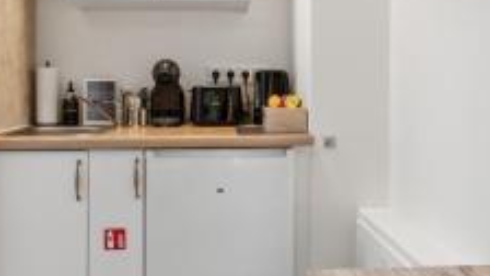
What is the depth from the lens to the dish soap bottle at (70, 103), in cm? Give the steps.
Edges: (70, 81), (70, 125)
Physical size across the view ~ 21.2 cm
Apparent size = 125 - 81 = 44 px
Focal length ~ 580 px
Depth = focal length * physical size / apparent size = 580 * 21.2 / 44 = 279.5 cm
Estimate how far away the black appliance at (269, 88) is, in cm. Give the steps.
Edges: (261, 68), (261, 124)
Physical size across the view ~ 26.0 cm
Apparent size = 124 - 68 = 56 px
Depth = focal length * physical size / apparent size = 580 * 26.0 / 56 = 269.3 cm
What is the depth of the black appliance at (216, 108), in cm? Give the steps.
Edges: (189, 105), (242, 105)
Physical size across the view ~ 25.0 cm
Apparent size = 242 - 189 = 53 px
Depth = focal length * physical size / apparent size = 580 * 25.0 / 53 = 273.6 cm
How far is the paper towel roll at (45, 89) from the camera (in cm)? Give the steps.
Edges: (47, 60), (47, 125)
Physical size across the view ~ 30.2 cm
Apparent size = 125 - 60 = 65 px
Depth = focal length * physical size / apparent size = 580 * 30.2 / 65 = 269.5 cm
